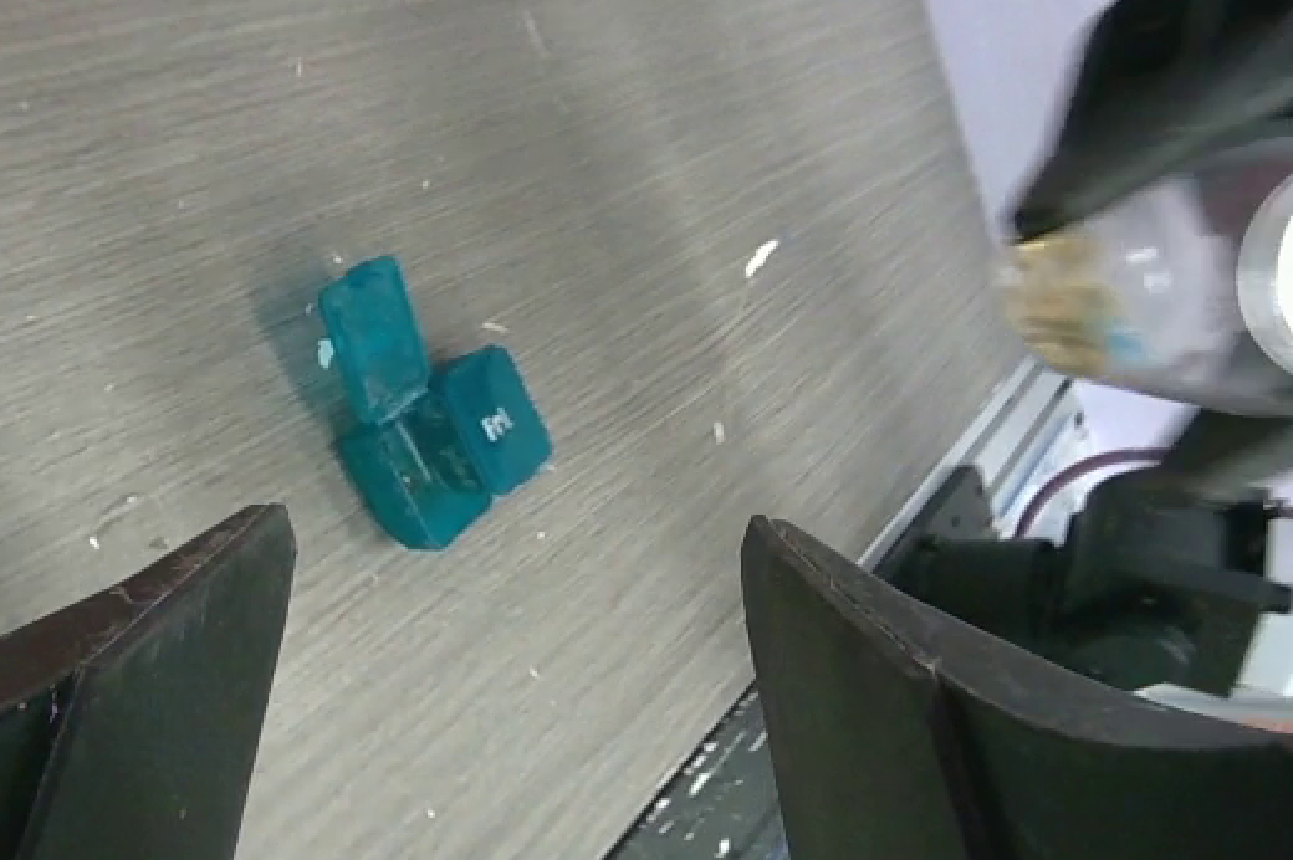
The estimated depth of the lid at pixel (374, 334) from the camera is 253 mm.
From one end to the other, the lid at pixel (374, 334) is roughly 41 mm.
